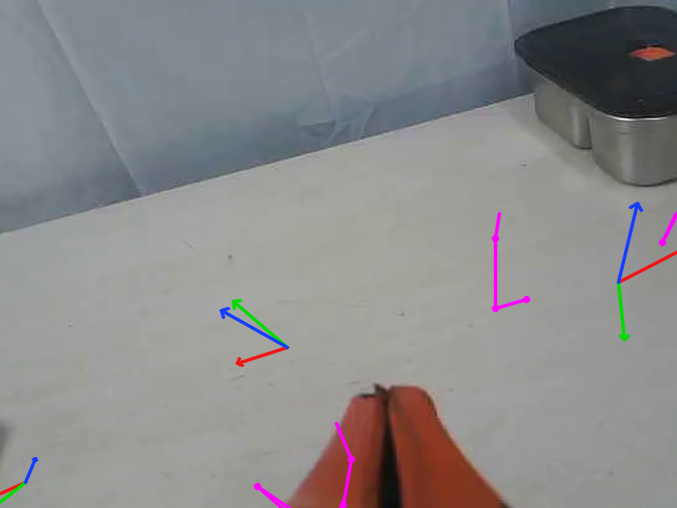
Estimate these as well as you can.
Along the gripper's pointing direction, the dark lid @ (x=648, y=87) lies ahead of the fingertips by 37.2 centimetres.
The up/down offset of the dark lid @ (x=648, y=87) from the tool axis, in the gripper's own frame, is 4.2 centimetres up.
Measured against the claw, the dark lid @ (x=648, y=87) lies right.
